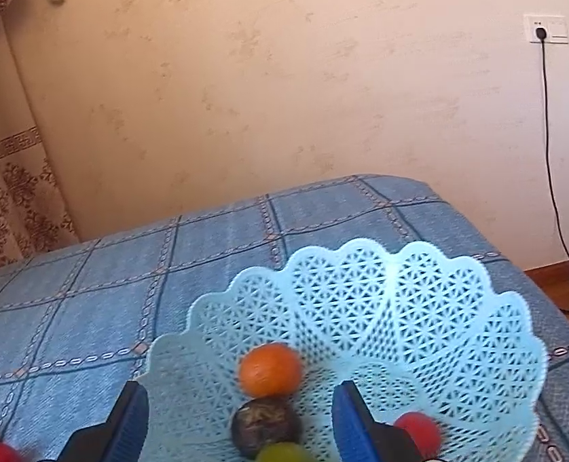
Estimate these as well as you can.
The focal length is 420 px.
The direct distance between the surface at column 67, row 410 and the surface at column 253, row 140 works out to 0.947m.
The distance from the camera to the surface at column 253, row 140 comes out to 1.129m.
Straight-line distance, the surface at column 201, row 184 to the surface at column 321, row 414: 1.003m.
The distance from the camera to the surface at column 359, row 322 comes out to 0.275m.
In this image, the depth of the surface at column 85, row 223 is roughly 1.178m.
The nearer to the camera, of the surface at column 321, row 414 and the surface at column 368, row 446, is the surface at column 368, row 446.
